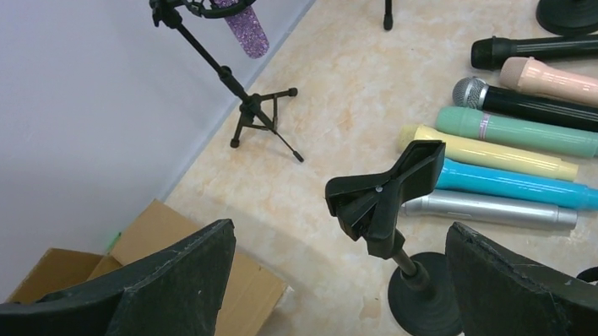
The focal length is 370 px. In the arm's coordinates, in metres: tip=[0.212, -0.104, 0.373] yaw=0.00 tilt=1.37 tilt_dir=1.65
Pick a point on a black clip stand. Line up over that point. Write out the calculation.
Black clip stand: at (366, 198)
Spot straight below the gripper: (449, 326)
Offset right in the picture ≈ -0.003 m
Offset up in the picture ≈ 0.038 m
Picture right, in the arm's axes = (cos(yaw), sin(yaw)) = (cos(0.00), sin(0.00)) = (1.000, 0.000)
Picture up, in the arm's axes = (-sin(yaw), cos(yaw)) = (0.000, 1.000)
Move = offset right * picture right + offset up * picture up = -0.003 * (1.000, 0.000) + 0.038 * (0.000, 1.000) = (-0.003, 0.038) m
New position = tip + move = (0.212, -0.104) + (-0.003, 0.038) = (0.209, -0.066) m
Length of the move = sqrt((-0.003)^2 + 0.038^2) = 0.038 m
Lined up already (within 0.02 m)? 0.038 >= 0.02, so no
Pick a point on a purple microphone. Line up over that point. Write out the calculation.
Purple microphone: at (244, 24)
Spot straight below the gripper: (449, 326)
Offset right in the picture ≈ -0.172 m
Offset up in the picture ≈ 0.339 m
Picture right, in the arm's axes = (cos(yaw), sin(yaw)) = (cos(0.00), sin(0.00)) = (1.000, 0.000)
Picture up, in the arm's axes = (-sin(yaw), cos(yaw)) = (0.000, 1.000)
Move = offset right * picture right + offset up * picture up = -0.172 * (1.000, 0.000) + 0.339 * (0.000, 1.000) = (-0.172, 0.339) m
New position = tip + move = (0.212, -0.104) + (-0.172, 0.339) = (0.040, 0.235) m
Length of the move = sqrt((-0.172)^2 + 0.339^2) = 0.380 m
Lined up already (within 0.02 m)? 0.380 >= 0.02, so no
